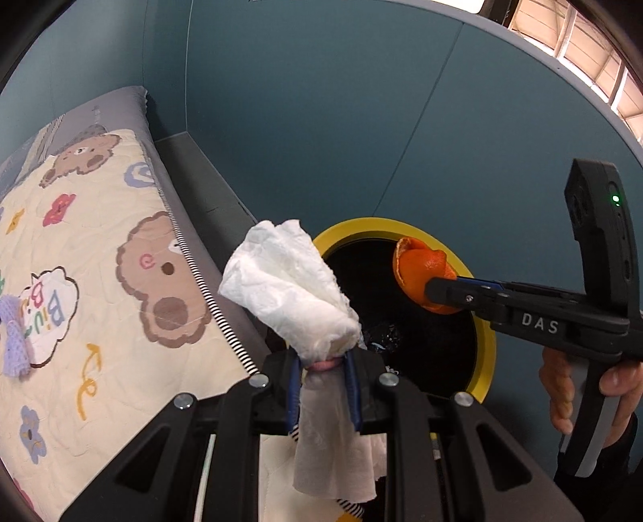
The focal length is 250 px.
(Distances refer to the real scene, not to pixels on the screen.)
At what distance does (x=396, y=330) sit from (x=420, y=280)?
266 mm

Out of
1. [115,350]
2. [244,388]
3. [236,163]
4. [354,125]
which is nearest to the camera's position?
[244,388]

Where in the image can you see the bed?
(101, 249)

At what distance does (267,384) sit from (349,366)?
0.03 meters

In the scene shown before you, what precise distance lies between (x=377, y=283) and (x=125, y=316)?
35.6 cm

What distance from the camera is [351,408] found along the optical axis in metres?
0.08

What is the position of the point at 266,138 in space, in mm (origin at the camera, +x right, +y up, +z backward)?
(-172, 419, -675)

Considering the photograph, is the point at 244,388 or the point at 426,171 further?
the point at 426,171

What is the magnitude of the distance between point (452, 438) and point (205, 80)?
1371mm

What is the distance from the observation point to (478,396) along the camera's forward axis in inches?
8.44

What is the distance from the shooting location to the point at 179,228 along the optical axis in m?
0.29

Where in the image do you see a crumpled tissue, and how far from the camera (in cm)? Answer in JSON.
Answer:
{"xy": [289, 289], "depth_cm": 10.2}

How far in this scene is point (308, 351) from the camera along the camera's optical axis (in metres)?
0.10

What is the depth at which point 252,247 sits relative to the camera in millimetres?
109

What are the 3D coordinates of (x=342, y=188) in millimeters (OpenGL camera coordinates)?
(47, 192, -540)

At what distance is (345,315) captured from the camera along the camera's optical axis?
0.10 meters

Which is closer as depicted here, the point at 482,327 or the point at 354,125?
the point at 482,327

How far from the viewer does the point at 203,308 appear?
9.14 inches

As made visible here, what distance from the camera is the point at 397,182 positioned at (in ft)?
1.39
